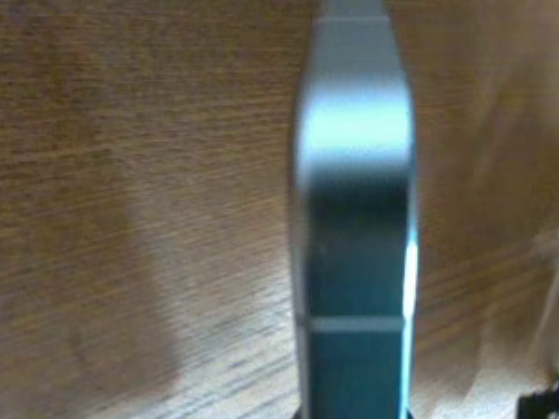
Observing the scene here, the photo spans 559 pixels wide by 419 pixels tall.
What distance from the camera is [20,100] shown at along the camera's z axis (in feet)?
0.43

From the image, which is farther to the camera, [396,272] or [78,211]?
[78,211]

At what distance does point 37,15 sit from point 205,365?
10.0 cm

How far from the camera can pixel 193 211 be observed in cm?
16.2

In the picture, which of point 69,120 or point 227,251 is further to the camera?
point 227,251

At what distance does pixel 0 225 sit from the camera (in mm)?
134

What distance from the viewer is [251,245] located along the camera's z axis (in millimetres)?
176

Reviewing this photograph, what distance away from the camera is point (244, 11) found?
0.16 m

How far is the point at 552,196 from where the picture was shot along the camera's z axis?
289mm

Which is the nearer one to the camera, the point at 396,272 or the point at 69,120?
the point at 396,272

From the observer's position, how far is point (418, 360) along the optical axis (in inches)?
9.48

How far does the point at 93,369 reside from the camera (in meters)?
0.15

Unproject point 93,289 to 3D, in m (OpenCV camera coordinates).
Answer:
(-0.044, 0.020, 0.150)

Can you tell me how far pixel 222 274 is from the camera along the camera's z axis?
17.2cm

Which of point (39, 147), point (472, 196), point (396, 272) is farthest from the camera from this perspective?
point (472, 196)

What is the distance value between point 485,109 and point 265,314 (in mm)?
127

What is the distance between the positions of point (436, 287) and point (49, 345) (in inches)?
5.94

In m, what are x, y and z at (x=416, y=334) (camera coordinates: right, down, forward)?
(0.057, 0.052, 0.236)

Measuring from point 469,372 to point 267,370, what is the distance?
0.13 m

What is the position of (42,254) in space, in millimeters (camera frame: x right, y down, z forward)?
(-53, 10, 141)

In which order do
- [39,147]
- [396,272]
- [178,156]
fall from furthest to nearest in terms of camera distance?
1. [178,156]
2. [39,147]
3. [396,272]

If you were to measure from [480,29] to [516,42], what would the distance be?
2.9 centimetres
